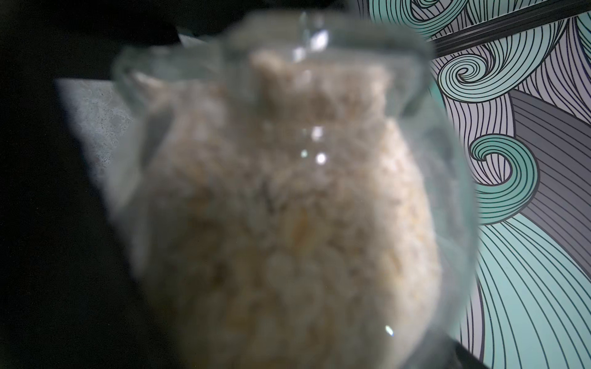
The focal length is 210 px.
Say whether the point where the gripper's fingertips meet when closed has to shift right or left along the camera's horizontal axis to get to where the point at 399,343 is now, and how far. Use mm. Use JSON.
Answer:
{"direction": "right", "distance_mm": 25}

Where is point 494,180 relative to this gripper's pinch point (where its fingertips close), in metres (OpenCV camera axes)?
(0.366, -0.053, 0.298)

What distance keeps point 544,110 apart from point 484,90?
0.342 ft

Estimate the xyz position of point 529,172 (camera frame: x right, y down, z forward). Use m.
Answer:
(0.413, -0.017, 0.374)

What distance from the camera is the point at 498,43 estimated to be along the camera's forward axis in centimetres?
46.8

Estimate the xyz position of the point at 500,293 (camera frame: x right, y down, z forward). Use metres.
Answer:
(0.325, 0.170, 0.338)

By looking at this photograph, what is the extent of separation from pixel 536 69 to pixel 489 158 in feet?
0.662

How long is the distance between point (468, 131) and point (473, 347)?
0.372 m

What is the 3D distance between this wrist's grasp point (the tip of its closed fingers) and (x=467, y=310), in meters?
0.405

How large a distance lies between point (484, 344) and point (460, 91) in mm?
464

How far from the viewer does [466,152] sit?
42.9cm

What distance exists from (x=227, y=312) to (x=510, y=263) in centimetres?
48.6

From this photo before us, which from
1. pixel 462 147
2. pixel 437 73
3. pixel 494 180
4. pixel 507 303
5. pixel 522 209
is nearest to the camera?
pixel 507 303

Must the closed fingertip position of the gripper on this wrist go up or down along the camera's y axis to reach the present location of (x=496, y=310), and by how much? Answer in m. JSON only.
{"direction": "down", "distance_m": 0.142}

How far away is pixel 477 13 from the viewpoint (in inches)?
17.59

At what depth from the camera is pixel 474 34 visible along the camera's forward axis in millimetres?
473

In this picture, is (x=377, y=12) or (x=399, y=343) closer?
(x=399, y=343)

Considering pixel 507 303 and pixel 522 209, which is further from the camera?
pixel 522 209

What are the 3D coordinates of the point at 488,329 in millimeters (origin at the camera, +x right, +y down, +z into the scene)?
(299, 220, 330)

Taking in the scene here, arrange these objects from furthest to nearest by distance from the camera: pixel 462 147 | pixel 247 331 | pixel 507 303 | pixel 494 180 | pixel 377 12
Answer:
pixel 377 12 → pixel 462 147 → pixel 494 180 → pixel 507 303 → pixel 247 331

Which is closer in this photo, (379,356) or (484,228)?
(379,356)

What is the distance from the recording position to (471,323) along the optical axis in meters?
0.341

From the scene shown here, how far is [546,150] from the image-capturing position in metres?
0.373

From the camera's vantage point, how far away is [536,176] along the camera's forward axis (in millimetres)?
368

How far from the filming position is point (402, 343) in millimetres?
49

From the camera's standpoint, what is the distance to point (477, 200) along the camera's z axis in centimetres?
39.1

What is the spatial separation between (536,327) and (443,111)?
38.9 cm
